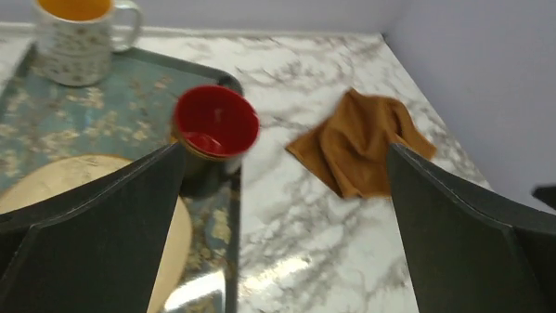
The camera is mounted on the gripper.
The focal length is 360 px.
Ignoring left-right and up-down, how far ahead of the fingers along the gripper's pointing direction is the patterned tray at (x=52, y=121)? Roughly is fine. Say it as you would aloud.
Eight inches
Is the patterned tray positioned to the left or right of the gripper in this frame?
Left
